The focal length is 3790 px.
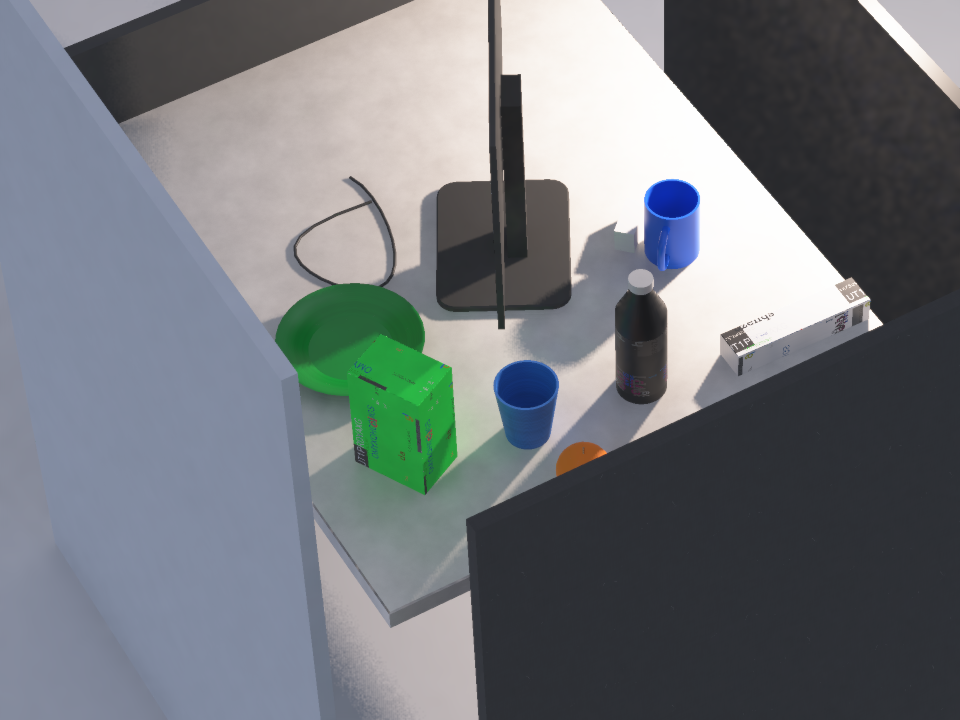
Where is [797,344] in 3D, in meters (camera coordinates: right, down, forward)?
(0.391, -0.019, 4.673)

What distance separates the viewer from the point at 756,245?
480.0 centimetres

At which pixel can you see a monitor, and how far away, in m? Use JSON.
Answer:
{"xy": [524, 217], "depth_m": 4.733}

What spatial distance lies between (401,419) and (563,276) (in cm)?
39.7

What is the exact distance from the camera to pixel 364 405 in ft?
14.74

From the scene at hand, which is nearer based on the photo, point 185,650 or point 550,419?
point 550,419

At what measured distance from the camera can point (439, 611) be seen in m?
5.42

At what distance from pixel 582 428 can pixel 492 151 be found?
44.9 cm

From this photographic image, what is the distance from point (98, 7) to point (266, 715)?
1.88m

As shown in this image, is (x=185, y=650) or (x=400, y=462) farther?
(x=185, y=650)

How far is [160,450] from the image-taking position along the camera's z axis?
15.337ft

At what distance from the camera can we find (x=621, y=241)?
479.0 cm

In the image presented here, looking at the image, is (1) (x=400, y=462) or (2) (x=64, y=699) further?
(2) (x=64, y=699)

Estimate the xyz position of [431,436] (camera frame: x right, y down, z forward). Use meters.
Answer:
(-0.058, 0.091, 4.496)

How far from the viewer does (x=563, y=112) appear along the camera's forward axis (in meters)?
4.97

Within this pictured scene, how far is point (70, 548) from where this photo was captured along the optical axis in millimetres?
5445

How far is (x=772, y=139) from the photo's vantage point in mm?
5272

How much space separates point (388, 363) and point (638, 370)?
1.053 ft
